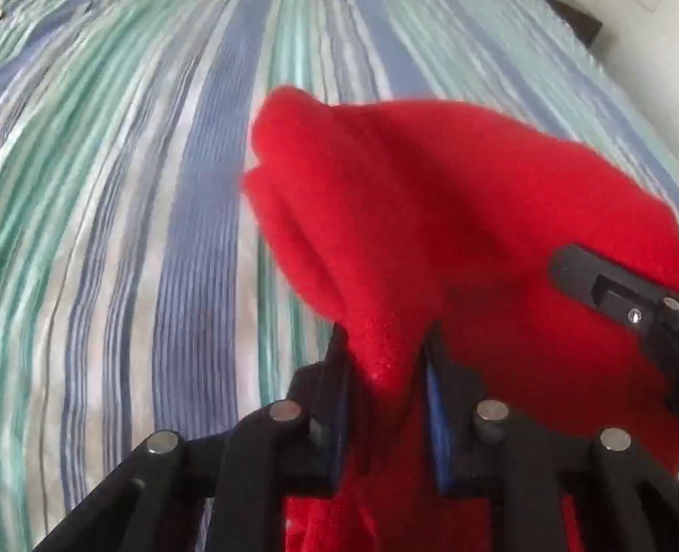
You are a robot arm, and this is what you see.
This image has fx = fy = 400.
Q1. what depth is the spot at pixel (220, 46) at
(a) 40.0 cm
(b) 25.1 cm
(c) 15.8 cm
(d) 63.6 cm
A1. a

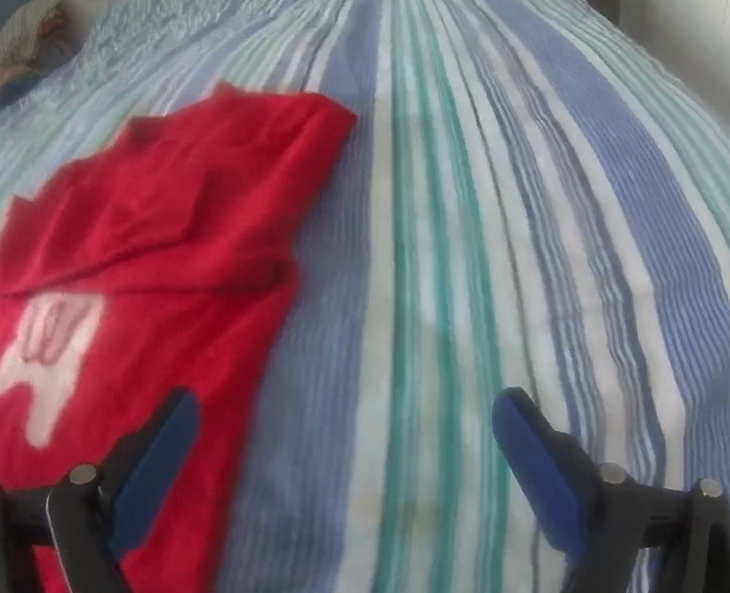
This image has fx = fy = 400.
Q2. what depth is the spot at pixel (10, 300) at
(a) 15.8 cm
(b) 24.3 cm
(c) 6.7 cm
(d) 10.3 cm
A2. b

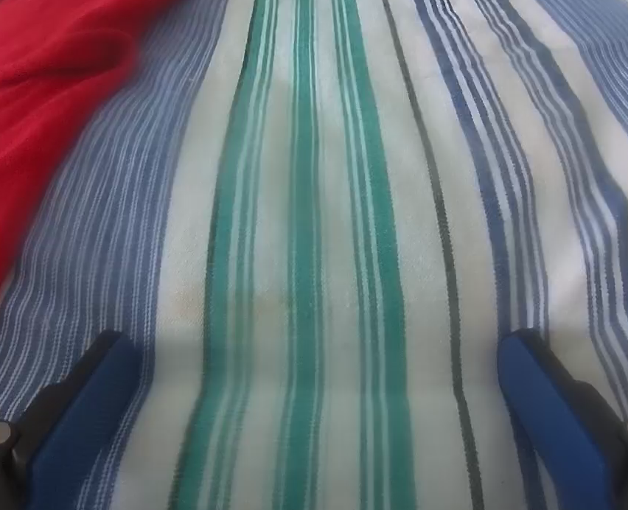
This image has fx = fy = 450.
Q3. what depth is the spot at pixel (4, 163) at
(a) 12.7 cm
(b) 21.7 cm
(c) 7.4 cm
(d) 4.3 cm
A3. a

